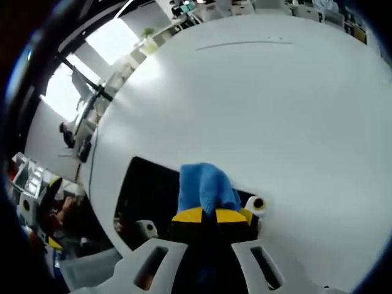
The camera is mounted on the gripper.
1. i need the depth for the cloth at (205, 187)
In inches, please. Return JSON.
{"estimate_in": 4.3}
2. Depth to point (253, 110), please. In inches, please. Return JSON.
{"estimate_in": 6.3}
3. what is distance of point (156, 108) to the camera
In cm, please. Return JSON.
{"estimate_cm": 26.2}
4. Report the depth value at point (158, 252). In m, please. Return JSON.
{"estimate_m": 0.051}
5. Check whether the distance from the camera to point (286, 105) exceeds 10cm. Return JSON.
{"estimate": true}
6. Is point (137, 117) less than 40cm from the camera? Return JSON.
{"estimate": true}
